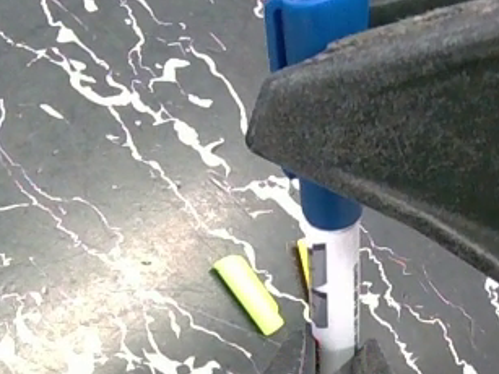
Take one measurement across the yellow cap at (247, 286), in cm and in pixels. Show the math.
True size ≈ 4.2 cm
Opposite edges: (225, 257), (278, 329)
Size in the image = √((278 − 225)² + (329 − 257)²) = 89 px
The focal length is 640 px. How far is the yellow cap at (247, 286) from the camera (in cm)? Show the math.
Depth = focal length × true size ÷ size in the image = 640 × 4.2 ÷ 89 = 30.2 cm
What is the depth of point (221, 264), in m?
0.298
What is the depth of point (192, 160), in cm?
31.0
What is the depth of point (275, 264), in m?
0.316
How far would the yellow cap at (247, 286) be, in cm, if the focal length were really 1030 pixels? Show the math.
Depth = focal length × true size ÷ size in the image = 1030 × 4.2 ÷ 89 = 48.6 cm
